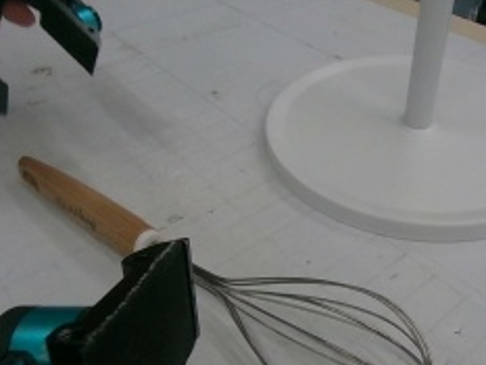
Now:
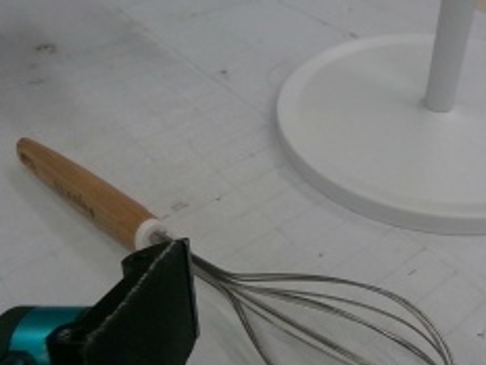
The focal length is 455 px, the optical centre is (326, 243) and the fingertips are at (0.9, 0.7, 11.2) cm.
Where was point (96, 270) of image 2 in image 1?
[97, 279]
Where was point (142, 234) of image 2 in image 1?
[141, 244]
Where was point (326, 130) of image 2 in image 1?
[312, 146]
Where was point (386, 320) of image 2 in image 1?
[371, 319]
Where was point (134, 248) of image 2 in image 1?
[134, 252]
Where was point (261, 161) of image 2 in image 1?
[251, 176]
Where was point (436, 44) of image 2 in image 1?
[414, 65]
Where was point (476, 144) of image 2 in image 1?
[452, 158]
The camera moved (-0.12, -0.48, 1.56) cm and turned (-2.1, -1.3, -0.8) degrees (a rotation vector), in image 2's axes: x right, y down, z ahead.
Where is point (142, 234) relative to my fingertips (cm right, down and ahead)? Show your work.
Match in image 1: (141, 244)
Lens distortion: small
Without the rotation = (141, 244) rotated by (2.1, 1.3, 0.8) degrees = (153, 225)
Disparity in x = 153 - 142 = 11 px
Pixels from centre = 153 - 326 = -173 px
Depth = (focal length · move right - pixels from centre · move ahead) / disparity = (455 · (-0.12) - (-173) · 1.56) / 11 = (-54.6 - (-269.88)) / 11 = 215.28 / 11 = 19.6 cm
Right of the camera = (x - centre x) · depth / focal length = (142 - 326) · 19.6 / 455 = -7.9 cm
Down from the camera = (y - centre y) · depth / focal length = (234 - 243) · 19.6 / 455 = -0.4 cm
Offset = (right, down, depth) - fingertips = (-7.9, -0.4, 19.6) - (0.9, 0.7, 11.2) = (-8.8, -1.1, 8.4) cm
Between the fingers? no
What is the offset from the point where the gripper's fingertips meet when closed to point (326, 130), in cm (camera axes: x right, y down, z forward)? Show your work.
Match in image 1: (312, 146)
Lens distortion: small
Without the rotation = (312, 146) rotated by (2.1, 1.3, 0.8) degrees = (324, 128)
Disparity in x = 324 - 326 = -2 px, too small to triangulate
Estimated depth ≈ 27.2 cm
Right of the camera = (x - centre x) · depth / focal length = (326 - 326) · 27.2 / 455 = 0.0 cm
Down from the camera = (y - centre y) · depth / focal length = (130 - 243) · 27.2 / 455 = -6.8 cm
Offset = (right, down, depth) - fingertips = (0.0, -6.8, 27.2) - (0.9, 0.7, 11.2) = (-0.9, -7.5, 16.0) cm
Between the fingers? no
